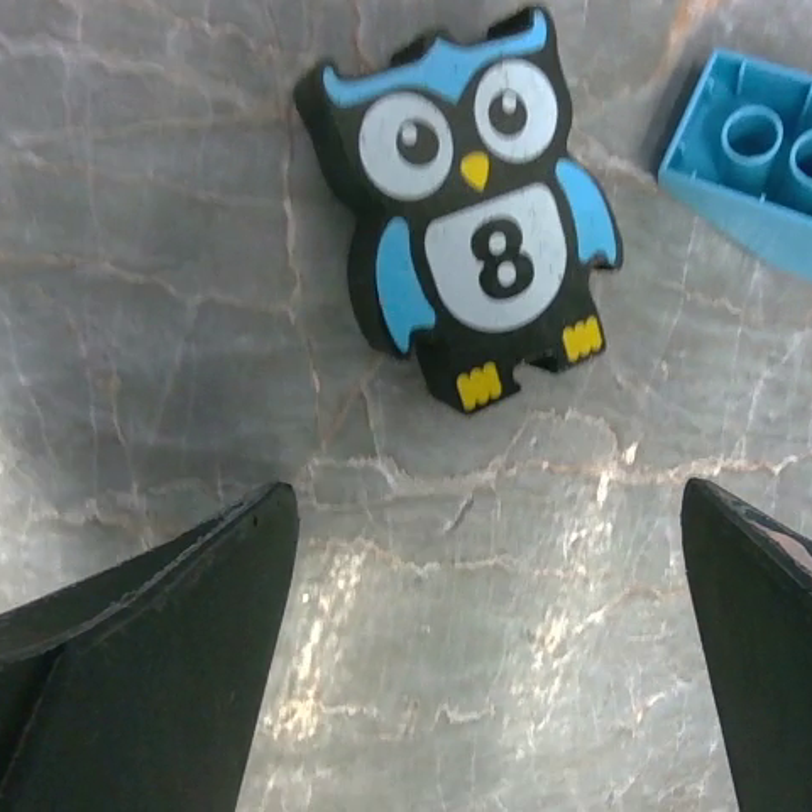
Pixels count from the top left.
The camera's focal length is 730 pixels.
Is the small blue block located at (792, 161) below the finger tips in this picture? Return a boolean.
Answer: False
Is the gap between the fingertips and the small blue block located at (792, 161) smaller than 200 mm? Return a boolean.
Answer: True
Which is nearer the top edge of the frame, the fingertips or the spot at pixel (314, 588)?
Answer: The fingertips
